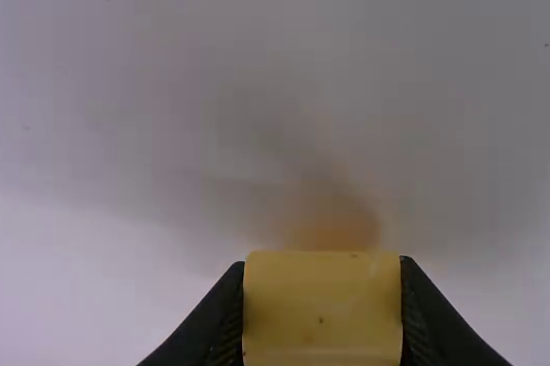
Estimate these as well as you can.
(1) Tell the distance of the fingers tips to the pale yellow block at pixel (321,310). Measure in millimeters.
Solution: 16
